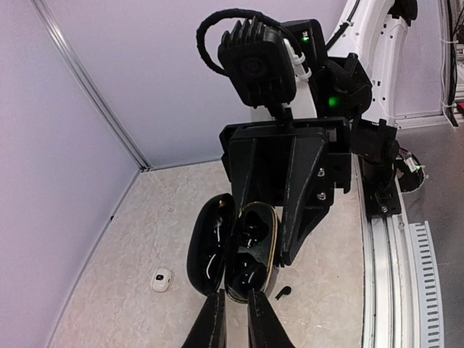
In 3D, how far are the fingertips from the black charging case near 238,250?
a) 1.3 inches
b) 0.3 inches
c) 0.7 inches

a) 1.3 inches

